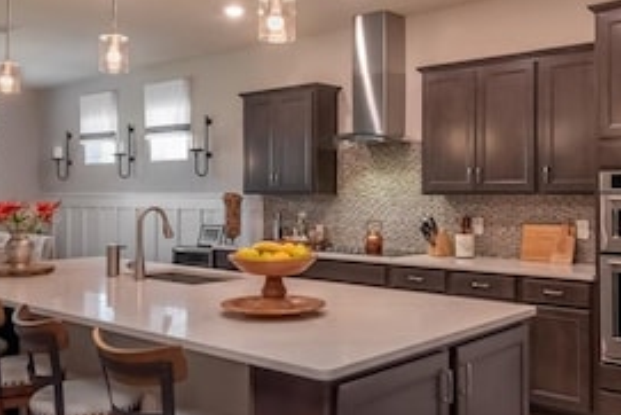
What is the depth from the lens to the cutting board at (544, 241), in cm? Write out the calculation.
Opposite edges: (520, 244), (575, 244)
True size across the line of sight ≈ 37.1 cm
Size in pixels = 575 − 520 = 55 px
Focal length ≈ 690 px
Distance from the camera = focal length × true size ÷ size in pixels = 690 × 37.1 ÷ 55 = 465.4 cm
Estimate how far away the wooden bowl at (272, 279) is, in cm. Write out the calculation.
Opposite edges: (231, 259), (314, 258)
True size across the line of sight ≈ 30.0 cm
Size in pixels = √((314 − 231)² + (259 − 258)²) = 83 px
Distance from the camera = focal length × true size ÷ size in pixels = 690 × 30.0 ÷ 83 = 249.4 cm
